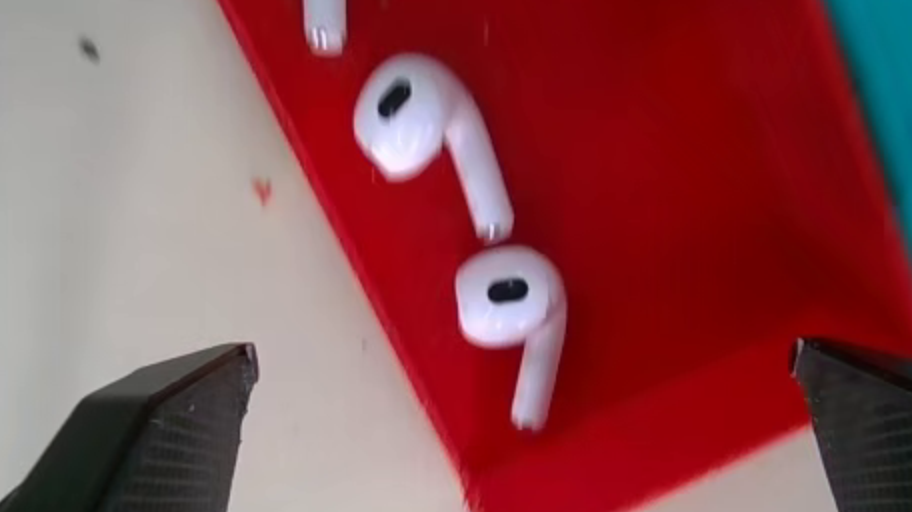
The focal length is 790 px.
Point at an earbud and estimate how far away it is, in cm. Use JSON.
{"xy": [413, 111], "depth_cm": 13.0}
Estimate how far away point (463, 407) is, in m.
0.146
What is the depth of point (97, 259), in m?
0.135
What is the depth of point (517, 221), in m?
0.145
